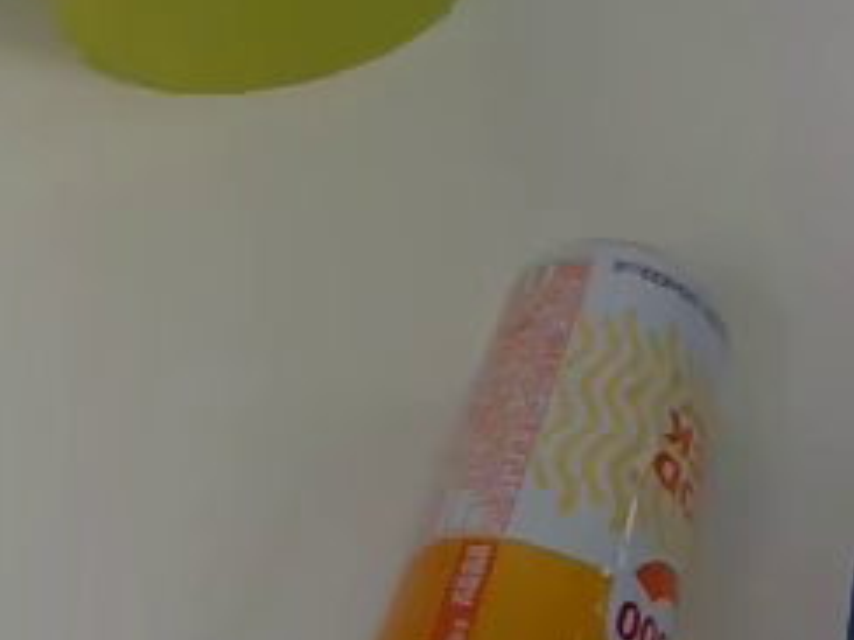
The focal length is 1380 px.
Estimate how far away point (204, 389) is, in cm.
35.9
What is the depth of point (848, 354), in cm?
33.6
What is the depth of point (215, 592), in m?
0.30
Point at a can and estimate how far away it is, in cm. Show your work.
Pixel: (547, 578)
Edge pixels: (426, 539), (669, 620)
Apparent span = sqrt((669 - 426)^2 + (620 - 539)^2) = 256 px
Actual span ≈ 4.6 cm
Depth = focal length * actual span / apparent span = 1380 * 4.6 / 256 = 24.8 cm
